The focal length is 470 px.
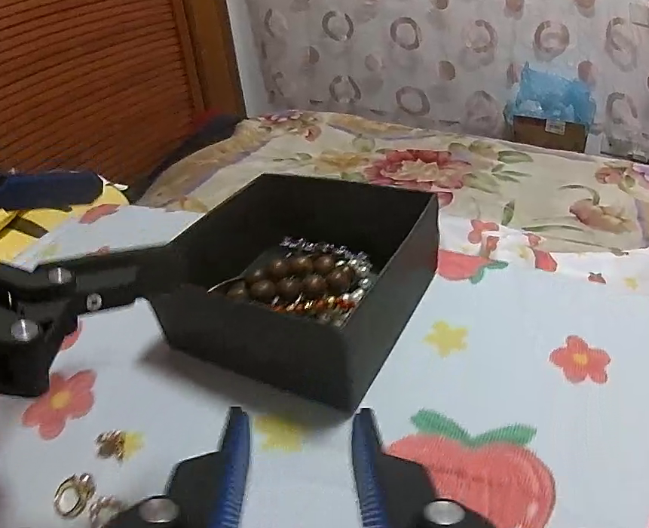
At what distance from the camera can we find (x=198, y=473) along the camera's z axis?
84 mm

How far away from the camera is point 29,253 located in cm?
42.1

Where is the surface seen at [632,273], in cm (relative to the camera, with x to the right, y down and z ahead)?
(52.5, 0.3, 66.8)

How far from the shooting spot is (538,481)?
168 mm

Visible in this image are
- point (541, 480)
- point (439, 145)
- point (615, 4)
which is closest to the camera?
point (541, 480)

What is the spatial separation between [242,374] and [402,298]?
0.10 m

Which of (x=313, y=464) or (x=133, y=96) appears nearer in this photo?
(x=313, y=464)

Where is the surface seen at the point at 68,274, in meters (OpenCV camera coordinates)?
(-0.073, 0.002, 0.119)

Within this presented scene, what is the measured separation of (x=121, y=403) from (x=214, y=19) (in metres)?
2.19

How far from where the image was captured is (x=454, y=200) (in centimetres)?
100.8

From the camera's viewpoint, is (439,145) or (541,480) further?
(439,145)

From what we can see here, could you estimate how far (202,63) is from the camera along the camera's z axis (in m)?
1.31

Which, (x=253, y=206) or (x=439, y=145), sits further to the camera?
(x=439, y=145)

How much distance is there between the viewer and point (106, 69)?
3.308ft

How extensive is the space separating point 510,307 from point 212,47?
2.12 m

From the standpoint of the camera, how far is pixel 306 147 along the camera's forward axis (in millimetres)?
1291

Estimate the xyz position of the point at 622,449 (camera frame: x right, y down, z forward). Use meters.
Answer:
(0.140, 0.081, 0.171)

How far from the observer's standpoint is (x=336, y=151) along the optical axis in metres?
1.29

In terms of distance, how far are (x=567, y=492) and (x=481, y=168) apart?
1.06 meters

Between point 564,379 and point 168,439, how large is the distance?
0.20 metres

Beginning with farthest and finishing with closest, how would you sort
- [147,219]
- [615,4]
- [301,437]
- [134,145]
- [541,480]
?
[615,4] > [134,145] > [147,219] > [301,437] > [541,480]

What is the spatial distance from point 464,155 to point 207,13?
145.3 cm

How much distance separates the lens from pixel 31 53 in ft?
2.62
